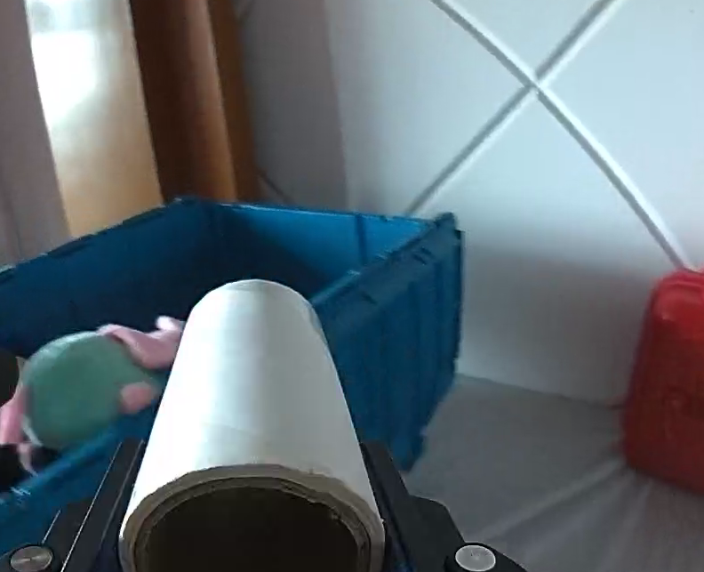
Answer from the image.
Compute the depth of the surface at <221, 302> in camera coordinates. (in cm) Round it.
It's about 16 centimeters away.
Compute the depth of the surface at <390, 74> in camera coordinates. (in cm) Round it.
It's about 74 centimeters away.
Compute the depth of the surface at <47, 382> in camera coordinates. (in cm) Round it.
It's about 28 centimeters away.
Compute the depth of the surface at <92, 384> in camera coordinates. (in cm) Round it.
It's about 29 centimeters away.
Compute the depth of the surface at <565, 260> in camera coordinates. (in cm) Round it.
It's about 71 centimeters away.
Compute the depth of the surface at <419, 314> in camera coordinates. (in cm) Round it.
It's about 50 centimeters away.
